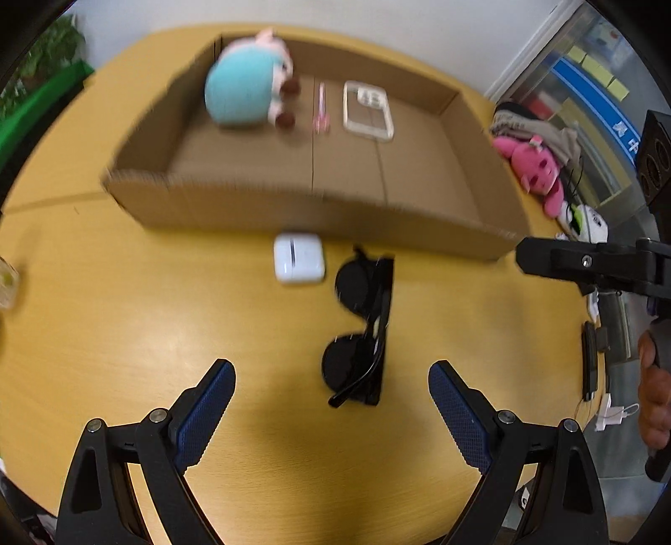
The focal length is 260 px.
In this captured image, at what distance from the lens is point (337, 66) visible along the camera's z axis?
1.026ft

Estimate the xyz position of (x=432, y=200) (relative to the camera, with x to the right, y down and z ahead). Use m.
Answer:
(0.128, -0.113, 0.305)

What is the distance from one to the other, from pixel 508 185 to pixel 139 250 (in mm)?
450

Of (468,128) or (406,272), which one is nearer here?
(406,272)

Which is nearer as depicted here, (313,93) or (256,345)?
(256,345)

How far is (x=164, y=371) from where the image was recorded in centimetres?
16.7

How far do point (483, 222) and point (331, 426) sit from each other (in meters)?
0.337

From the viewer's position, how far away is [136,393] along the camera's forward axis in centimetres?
15.0

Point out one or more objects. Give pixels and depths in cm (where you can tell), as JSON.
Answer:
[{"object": "pink pen", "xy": [322, 107], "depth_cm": 30.1}, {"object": "clear phone case", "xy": [368, 110]}, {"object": "shallow cardboard box", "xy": [318, 205], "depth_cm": 18.0}, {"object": "grey bag", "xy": [541, 130]}]

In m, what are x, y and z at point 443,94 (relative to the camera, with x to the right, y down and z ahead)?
(0.204, -0.359, 0.347)

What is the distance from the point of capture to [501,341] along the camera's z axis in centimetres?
27.7

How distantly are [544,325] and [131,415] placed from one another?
542 mm

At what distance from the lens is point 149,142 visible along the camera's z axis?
0.559ft

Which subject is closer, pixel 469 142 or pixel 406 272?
pixel 406 272

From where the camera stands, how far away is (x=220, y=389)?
0.302 feet

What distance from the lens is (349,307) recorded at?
22.6cm

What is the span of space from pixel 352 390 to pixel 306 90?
0.412 metres

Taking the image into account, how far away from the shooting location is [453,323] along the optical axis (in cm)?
26.0
